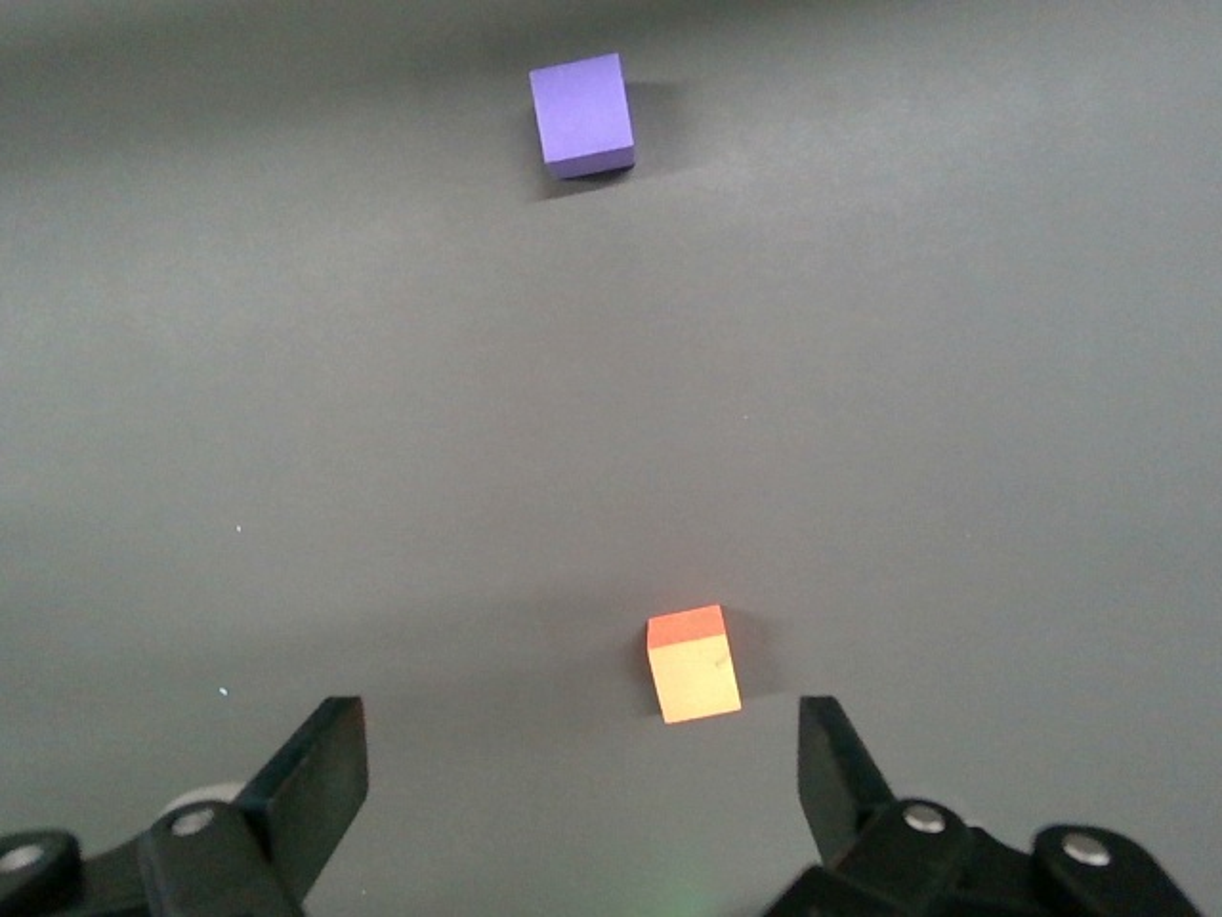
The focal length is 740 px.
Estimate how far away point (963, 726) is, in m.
0.621
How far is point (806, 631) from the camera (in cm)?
61.3
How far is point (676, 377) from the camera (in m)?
0.580
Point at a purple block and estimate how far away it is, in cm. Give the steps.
Pixel: (583, 119)
Opposite edges: (539, 125), (628, 109)
Apparent size = √((628 − 539)² + (125 − 109)²) = 90 px
Real size ≈ 6.1 cm
Depth = focal length × real size / apparent size = 740 × 6.1 / 90 = 50.2 cm
